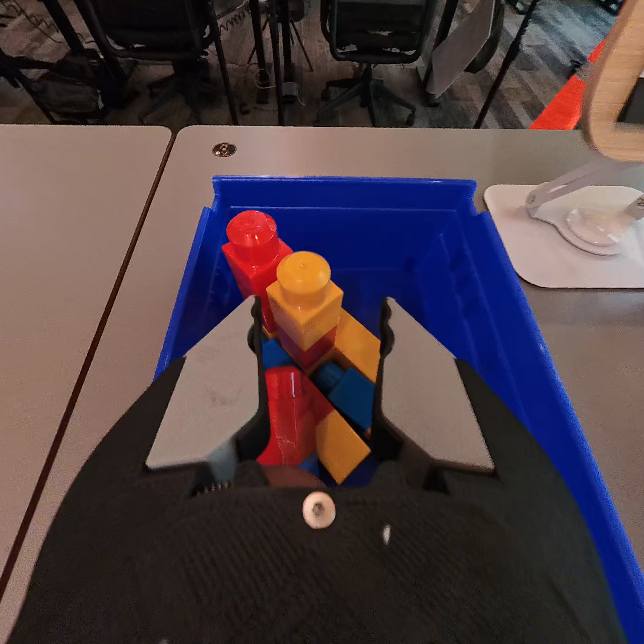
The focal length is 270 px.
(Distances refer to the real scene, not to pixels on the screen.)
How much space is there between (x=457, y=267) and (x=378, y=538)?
0.228 metres

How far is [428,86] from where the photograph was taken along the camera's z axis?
78.04 inches

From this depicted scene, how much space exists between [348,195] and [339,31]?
1.759 meters

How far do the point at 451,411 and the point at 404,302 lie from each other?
22.2 cm

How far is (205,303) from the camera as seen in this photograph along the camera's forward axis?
0.609 feet

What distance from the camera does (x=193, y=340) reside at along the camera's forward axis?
0.552 ft

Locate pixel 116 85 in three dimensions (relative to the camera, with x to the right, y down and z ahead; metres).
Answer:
(-1.323, -1.524, 1.737)

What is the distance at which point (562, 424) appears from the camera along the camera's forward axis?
0.138 metres

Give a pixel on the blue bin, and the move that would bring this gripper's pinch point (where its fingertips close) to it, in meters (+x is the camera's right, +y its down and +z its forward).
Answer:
[488, 313], offset (0.118, 0.009, 0.039)

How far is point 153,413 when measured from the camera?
0.072 m

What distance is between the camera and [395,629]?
0.124 feet

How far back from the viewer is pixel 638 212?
336 mm

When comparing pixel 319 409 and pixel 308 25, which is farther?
pixel 308 25

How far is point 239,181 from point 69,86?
2.452 meters

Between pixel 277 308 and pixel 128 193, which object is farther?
pixel 128 193

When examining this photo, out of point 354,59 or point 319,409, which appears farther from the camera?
point 354,59

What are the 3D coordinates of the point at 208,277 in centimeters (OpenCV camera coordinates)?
(-8.0, -3.1, 19.1)

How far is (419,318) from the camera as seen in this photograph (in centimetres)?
27.6
